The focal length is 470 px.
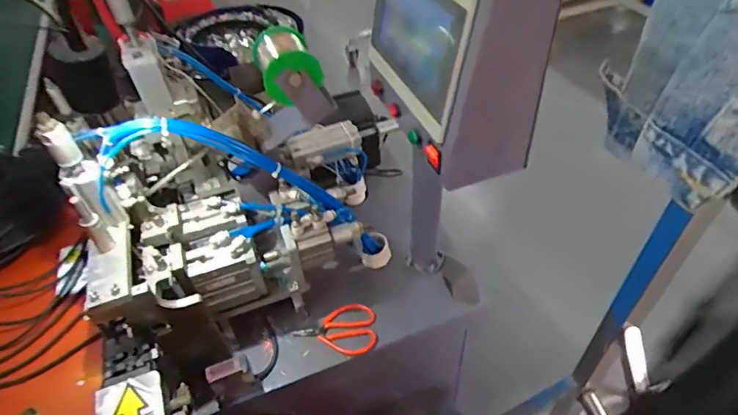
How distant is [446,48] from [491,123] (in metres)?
0.082

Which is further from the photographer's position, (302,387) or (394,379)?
(394,379)

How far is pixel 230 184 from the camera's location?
2.239 feet

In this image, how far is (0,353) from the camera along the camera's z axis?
0.524 m

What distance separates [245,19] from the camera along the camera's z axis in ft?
3.389

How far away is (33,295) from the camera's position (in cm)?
57.4

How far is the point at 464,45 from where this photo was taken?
40.3 centimetres

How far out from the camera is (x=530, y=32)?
398 mm

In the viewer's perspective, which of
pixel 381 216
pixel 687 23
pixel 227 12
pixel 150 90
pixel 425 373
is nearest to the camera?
pixel 687 23

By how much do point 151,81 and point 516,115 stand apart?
41.9cm

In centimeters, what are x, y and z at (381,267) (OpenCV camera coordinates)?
(2.0, 9.3, 73.7)

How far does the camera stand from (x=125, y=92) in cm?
59.3

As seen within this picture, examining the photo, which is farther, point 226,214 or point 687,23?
point 226,214

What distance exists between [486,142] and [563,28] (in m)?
2.186

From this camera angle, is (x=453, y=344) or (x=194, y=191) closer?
(x=194, y=191)

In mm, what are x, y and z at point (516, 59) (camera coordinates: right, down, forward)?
(129, -129, 412)

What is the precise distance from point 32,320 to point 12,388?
0.259 ft

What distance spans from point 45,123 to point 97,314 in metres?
0.196

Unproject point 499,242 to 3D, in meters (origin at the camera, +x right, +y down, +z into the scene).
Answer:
(0.475, 0.127, 1.720)

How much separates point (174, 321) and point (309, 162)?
0.937 feet

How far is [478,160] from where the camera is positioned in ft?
1.566

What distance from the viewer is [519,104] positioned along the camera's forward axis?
1.461ft

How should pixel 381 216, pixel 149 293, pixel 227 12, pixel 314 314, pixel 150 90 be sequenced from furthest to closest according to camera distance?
1. pixel 227 12
2. pixel 381 216
3. pixel 314 314
4. pixel 150 90
5. pixel 149 293
